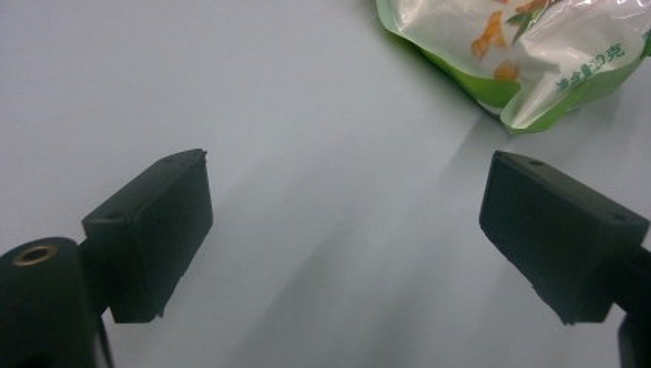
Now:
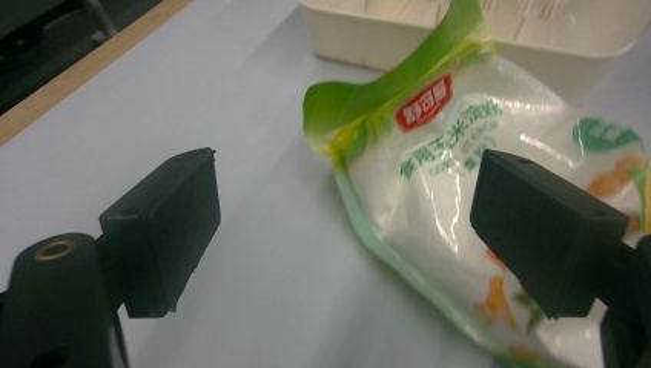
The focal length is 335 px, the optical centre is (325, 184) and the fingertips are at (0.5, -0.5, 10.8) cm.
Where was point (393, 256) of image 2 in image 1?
[410, 39]
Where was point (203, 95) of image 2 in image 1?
out of view
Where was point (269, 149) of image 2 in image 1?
out of view
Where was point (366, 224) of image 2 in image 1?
[389, 14]
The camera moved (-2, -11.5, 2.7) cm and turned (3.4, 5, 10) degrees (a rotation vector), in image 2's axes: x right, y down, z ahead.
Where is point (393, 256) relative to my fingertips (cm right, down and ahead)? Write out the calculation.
Same point in image 1: (410, 39)
Lens distortion: small
With the camera's turn undone = (410, 39) rotated by (-3.4, -5, -10) degrees = (354, 54)
Disparity in y = 54 - 256 = -202 px
Pixels from centre = 54 - 184 = -130 px
Depth = (focal length * move down - pixels from centre * move ahead) / disparity = (335 * (-11.5) - (-130) * 2.7) / (-202) = (-3852.5 - (-351)) / (-202) = -3501.5 / (-202) = 17.3 cm
Right of the camera = (x - centre x) * depth / focal length = (393 - 325) * 17.3 / 335 = 3.5 cm
Down from the camera = (y - centre y) * depth / focal length = (256 - 184) * 17.3 / 335 = 3.7 cm
Offset = (right, down, depth) - fingertips = (3.5, 3.7, 17.3) - (0.5, -0.5, 10.8) = (3.0, 4.2, 6.5) cm
Between the fingers? no
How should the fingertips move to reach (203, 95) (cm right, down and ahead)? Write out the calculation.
Same point in image 1: out of view, so can't triangulate
Estimated depth: about 28.2 cm
Right of the camera = (x - centre x) * depth / focal length = (203 - 325) * 28.2 / 335 = -10.3 cm
Down from the camera = (y - centre y) * depth / focal length = (95 - 184) * 28.2 / 335 = -7.5 cm
Offset = (right, down, depth) - fingertips = (-10.3, -7.5, 28.2) - (0.5, -0.5, 10.8) = (-10.8, -7.0, 17.4) cm
Between the fingers? no
